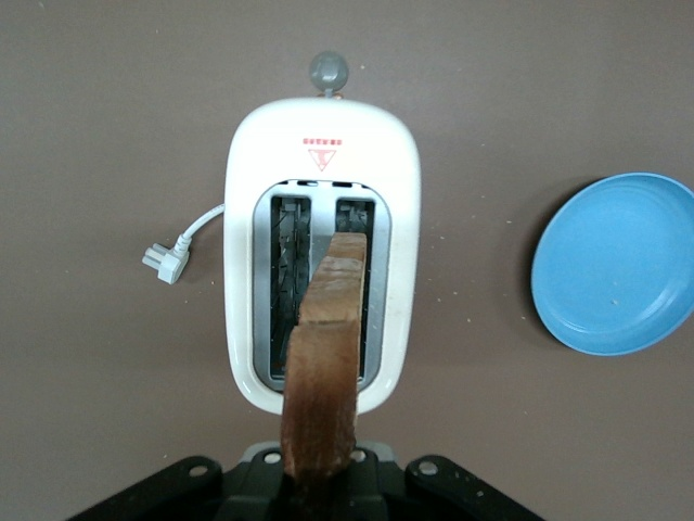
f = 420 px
### Compare the slice at pixel 326,359 with pixel 334,269: which one is closer to the camera?
the slice at pixel 326,359

### Compare the depth of pixel 110,102 and pixel 214,328; which is closer to the camera?
pixel 110,102

### For this image, is pixel 488,205 less than 40 in away from the camera? True or false?
true

### In three-dimensional space, how far apart are pixel 110,102 and the slice at pixel 326,359?
15.2 in

### Please give distance of pixel 485,448 from pixel 488,205.
11.6 in

### Checking: how far is pixel 485,448 from my camera right now?
20.0 in

### the camera and pixel 462,383 less than 50 in apart? True or false?
true

### Looking at this photo, what's the depth of pixel 663,493?
21.4 in

